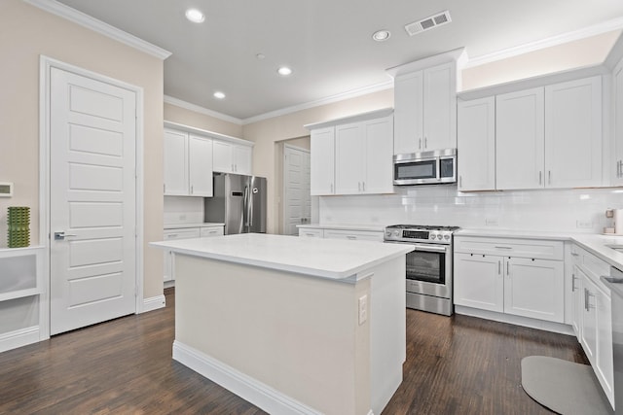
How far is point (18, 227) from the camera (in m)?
2.512
